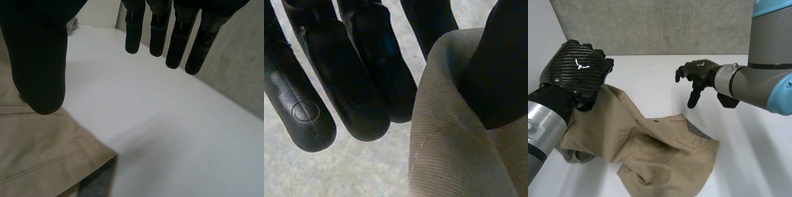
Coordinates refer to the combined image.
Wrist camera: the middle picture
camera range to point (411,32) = 846 mm.
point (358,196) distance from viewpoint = 753 mm.
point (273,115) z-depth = 737 mm.
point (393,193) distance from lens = 774 mm.
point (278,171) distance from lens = 721 mm.
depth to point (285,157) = 729 mm.
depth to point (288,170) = 726 mm.
